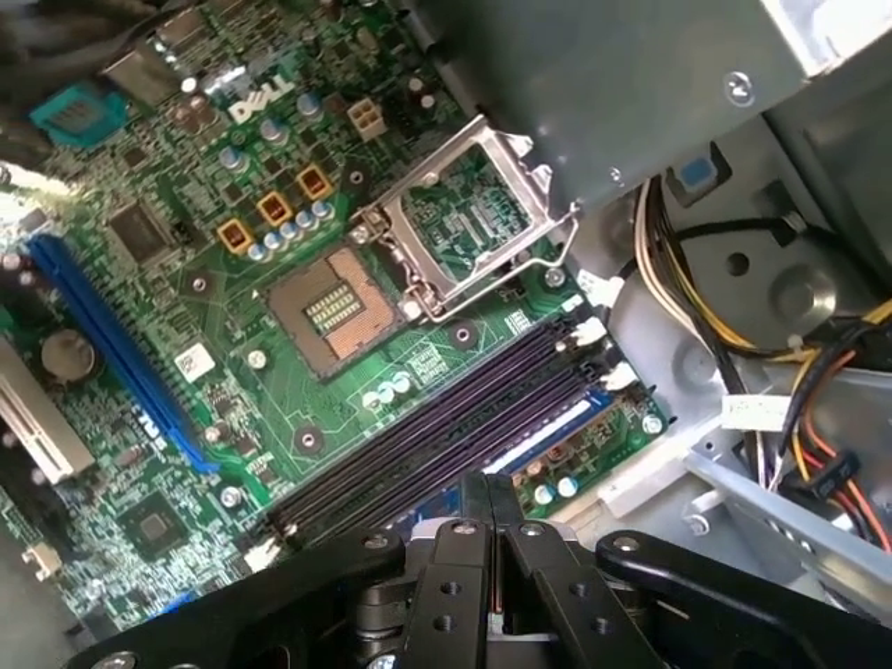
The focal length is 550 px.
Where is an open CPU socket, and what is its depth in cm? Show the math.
Location: (336, 300)
Edges: (306, 268), (363, 353)
Size in pixels = sqrt((363 - 306)^2 + (353 - 268)^2) = 102 px
Real size: about 4.0 cm
Distance from the camera = focal length * real size / size in pixels = 550 * 4.0 / 102 = 21.6 cm
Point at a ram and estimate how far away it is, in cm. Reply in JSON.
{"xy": [552, 431], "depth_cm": 19.6}
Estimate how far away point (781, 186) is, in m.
0.232
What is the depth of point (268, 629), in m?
0.086
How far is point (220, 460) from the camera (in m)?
0.221
